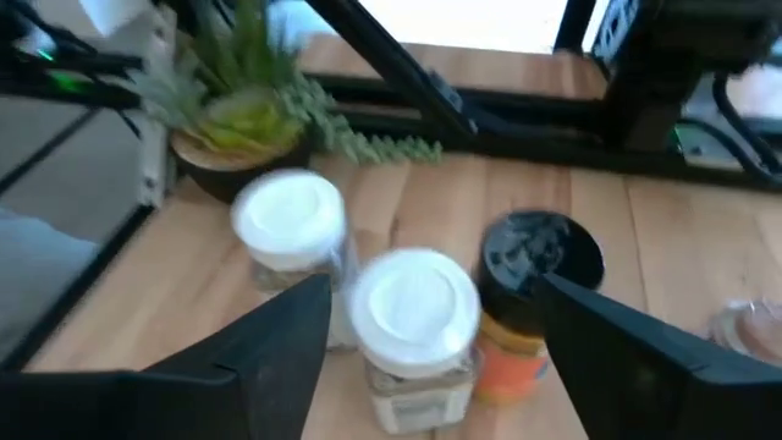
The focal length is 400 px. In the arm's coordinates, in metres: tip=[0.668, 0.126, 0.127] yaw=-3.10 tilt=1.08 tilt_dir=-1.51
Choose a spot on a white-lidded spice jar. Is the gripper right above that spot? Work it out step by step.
White-lidded spice jar: at (413, 295)
Where the gripper would land: (431, 341)
Error right in the picture: about -0.006 m
Error up in the picture: about 0.016 m
Picture right, in the arm's axes = (cos(yaw), sin(yaw)) = (cos(-3.10), sin(-3.10)) = (-0.999, -0.042)
Picture up, in the arm's axes = (-sin(yaw), cos(yaw)) = (0.042, -0.999)
Move = error right * picture right + error up * picture up = -0.006 * (-0.999, -0.042) + 0.016 * (0.042, -0.999) = (0.007, -0.016) m
New position = tip + move = (0.668, 0.126) + (0.007, -0.016) = (0.675, 0.110) m
Length of the move = sqrt(0.007^2 + (-0.016)^2) = 0.017 m
Lined up (within 0.02 m)? 0.017 < 0.02, so yes
